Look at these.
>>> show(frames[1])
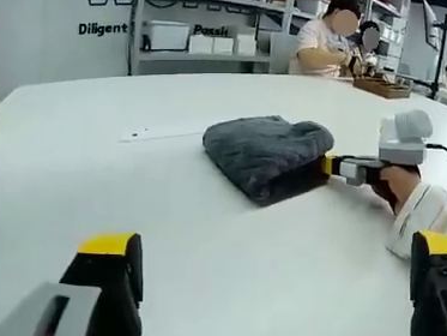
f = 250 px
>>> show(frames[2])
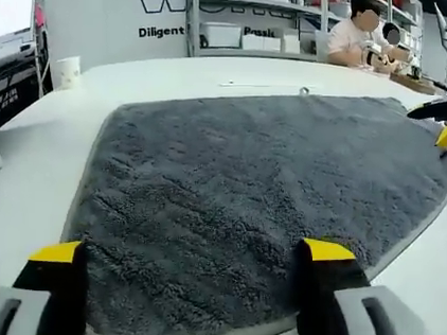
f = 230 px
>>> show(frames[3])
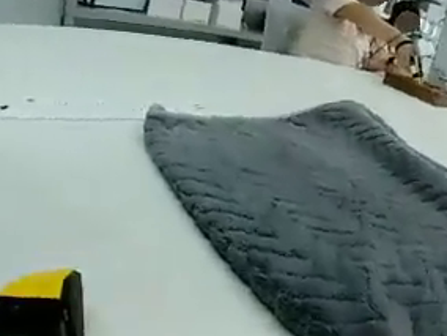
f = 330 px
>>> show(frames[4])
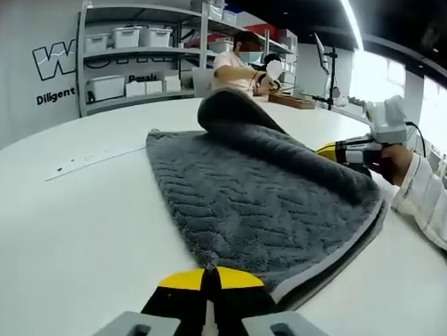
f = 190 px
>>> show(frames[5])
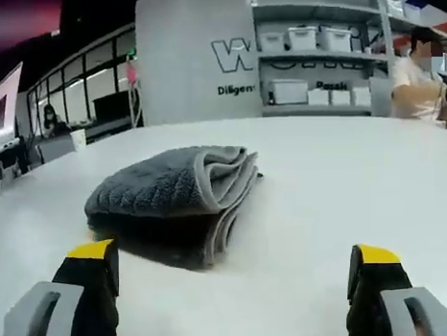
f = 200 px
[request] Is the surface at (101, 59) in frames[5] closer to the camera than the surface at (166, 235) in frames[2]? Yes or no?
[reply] No.
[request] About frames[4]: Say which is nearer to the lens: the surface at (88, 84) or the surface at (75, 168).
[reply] surface at (75, 168)
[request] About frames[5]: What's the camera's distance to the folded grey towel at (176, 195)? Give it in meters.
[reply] 0.15
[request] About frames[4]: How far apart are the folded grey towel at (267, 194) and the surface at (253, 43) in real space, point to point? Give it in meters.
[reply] 1.56
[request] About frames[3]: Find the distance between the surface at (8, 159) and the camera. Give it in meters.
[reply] 0.21
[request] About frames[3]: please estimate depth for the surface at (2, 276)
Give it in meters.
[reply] 0.13
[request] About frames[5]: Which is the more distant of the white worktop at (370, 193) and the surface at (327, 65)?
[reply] surface at (327, 65)
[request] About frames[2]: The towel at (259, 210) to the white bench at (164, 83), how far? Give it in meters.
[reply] 0.41
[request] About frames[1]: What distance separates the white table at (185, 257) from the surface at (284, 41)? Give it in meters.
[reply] 1.74
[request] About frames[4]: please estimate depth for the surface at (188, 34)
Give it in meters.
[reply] 2.49
